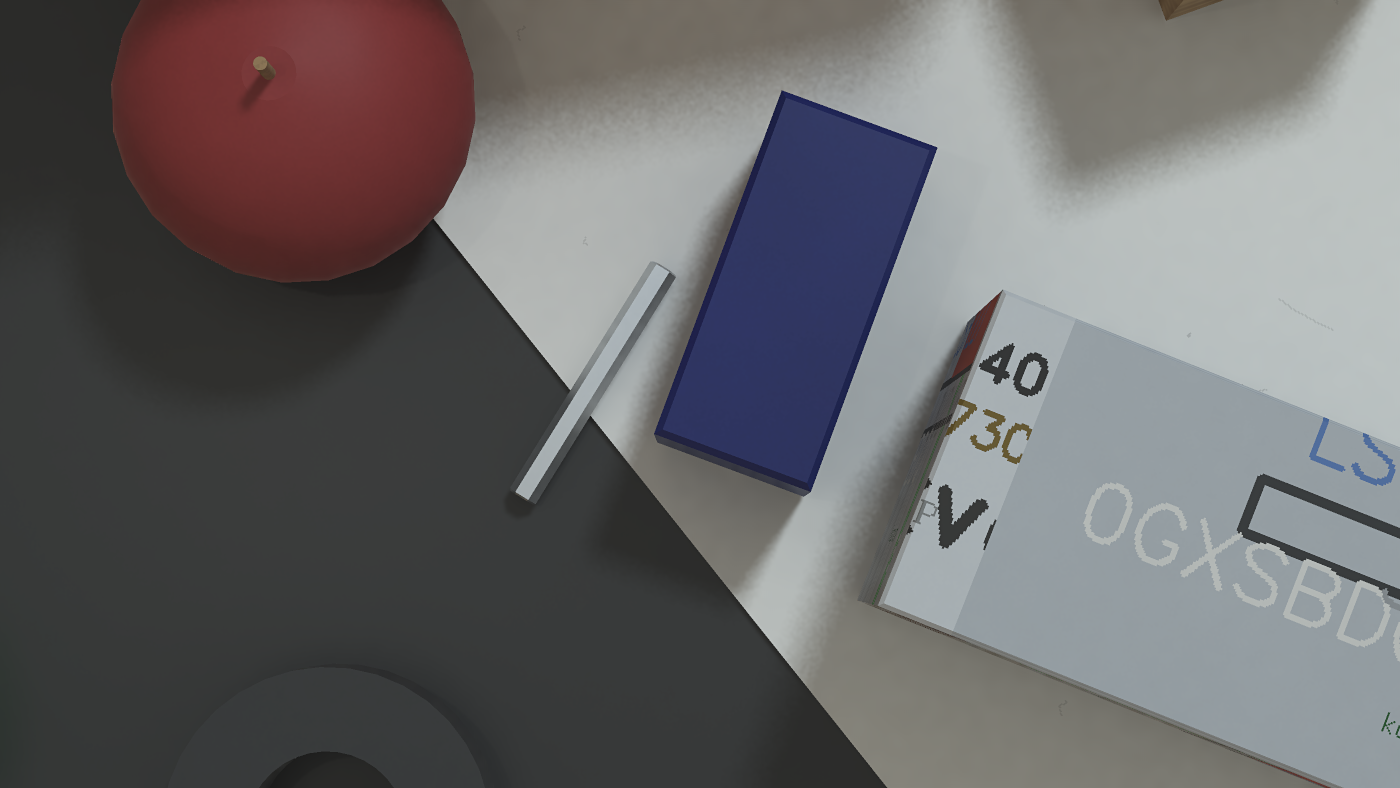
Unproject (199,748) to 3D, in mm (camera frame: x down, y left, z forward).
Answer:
(70, 99, 551)

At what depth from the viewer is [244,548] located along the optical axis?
573 mm

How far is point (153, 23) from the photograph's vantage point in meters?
0.522

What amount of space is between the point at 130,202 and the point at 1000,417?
19.2 centimetres

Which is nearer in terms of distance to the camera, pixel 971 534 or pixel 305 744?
pixel 971 534

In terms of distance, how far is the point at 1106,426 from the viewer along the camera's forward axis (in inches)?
19.76

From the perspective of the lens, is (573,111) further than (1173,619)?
Yes

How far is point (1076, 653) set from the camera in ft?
1.639

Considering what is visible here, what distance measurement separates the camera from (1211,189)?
1.887 feet

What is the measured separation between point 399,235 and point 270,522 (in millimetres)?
74

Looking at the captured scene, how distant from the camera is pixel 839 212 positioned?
534 mm

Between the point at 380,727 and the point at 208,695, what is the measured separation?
42mm

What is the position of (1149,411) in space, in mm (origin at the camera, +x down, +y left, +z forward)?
(3, -81, 502)

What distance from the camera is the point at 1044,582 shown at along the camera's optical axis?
500 millimetres

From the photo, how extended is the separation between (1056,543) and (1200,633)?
0.030 metres

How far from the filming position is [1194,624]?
19.67 inches
